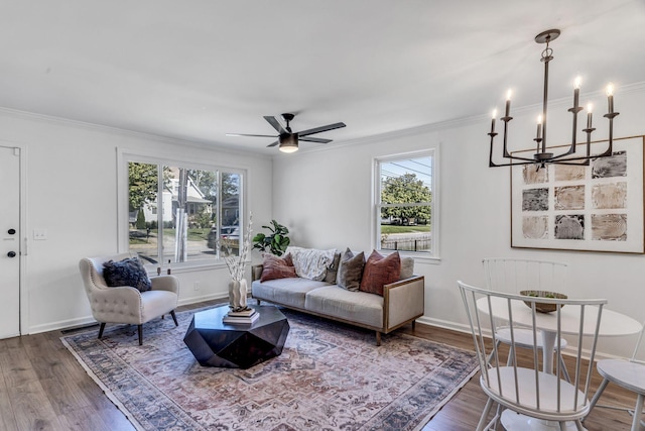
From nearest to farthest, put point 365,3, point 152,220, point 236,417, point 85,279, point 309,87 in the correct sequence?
point 365,3, point 236,417, point 309,87, point 85,279, point 152,220

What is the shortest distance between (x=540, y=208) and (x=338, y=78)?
238 centimetres

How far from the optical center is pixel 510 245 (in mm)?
3547

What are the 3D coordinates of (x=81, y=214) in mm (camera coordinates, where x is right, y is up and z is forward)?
(-2878, 12, 4031)

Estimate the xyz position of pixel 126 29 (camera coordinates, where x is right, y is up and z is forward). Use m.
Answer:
(-1.19, 1.12, 2.05)

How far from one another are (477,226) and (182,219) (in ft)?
13.1

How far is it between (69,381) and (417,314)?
328 centimetres

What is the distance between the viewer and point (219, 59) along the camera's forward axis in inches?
95.5

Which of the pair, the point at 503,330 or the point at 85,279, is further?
the point at 85,279

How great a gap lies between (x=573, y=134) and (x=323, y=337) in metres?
2.79

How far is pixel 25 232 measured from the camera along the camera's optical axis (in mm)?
3680

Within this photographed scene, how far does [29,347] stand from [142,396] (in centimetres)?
181

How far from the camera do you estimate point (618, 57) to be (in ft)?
7.80

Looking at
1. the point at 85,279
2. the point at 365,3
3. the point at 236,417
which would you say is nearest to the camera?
the point at 365,3

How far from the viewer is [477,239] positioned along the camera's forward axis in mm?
3762

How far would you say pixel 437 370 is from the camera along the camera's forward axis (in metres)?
2.81

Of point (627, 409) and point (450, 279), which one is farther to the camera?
point (450, 279)

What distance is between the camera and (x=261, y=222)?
19.4ft

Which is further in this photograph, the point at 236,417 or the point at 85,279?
the point at 85,279

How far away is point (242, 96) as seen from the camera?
315cm

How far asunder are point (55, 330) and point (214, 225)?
2.33 meters

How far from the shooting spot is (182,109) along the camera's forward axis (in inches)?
139

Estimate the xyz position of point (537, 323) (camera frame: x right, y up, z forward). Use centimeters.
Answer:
(114, -57, 179)
